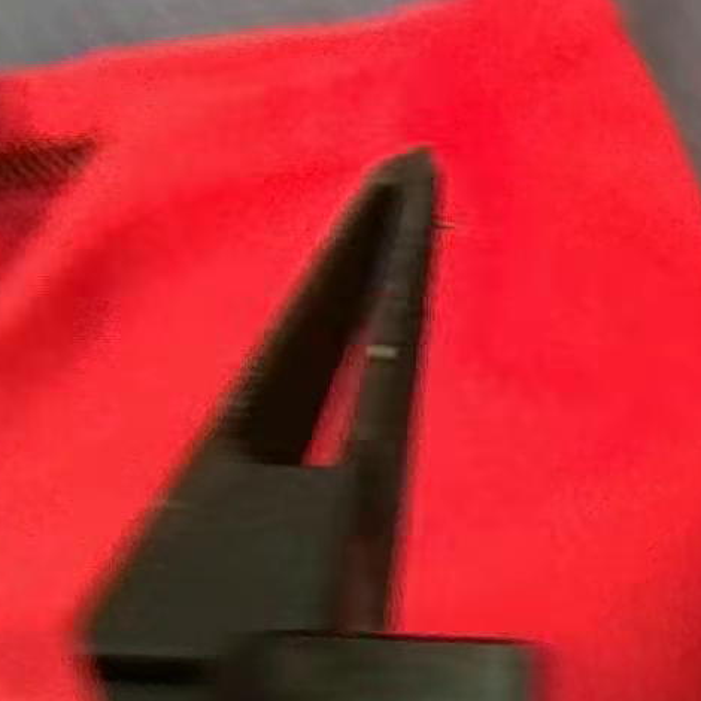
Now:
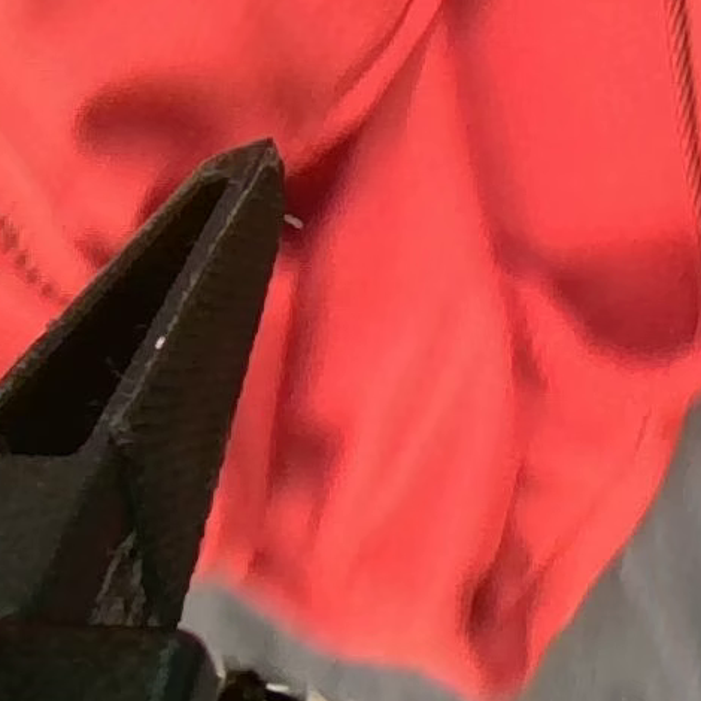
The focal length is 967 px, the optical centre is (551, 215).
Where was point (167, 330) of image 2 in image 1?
on the gripper
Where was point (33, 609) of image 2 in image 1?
on the gripper
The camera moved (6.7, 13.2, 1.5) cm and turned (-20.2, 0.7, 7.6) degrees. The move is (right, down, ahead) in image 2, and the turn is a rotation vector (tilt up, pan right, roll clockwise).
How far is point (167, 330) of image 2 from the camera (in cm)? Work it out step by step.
Same point in image 1: it moves with the camera, so can't triangulate
Depth ≈ 8.4 cm
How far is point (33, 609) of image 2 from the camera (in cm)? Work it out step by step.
Same point in image 1: it moves with the camera, so can't triangulate
Depth ≈ 6.2 cm
